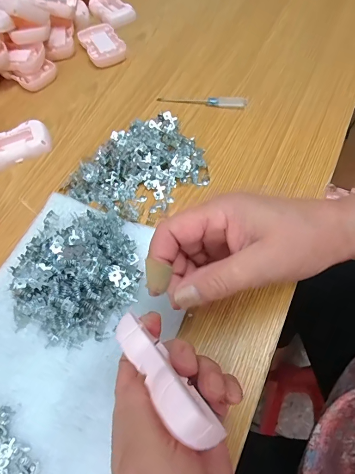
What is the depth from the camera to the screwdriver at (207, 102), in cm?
41.4
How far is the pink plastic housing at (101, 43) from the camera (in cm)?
48.0
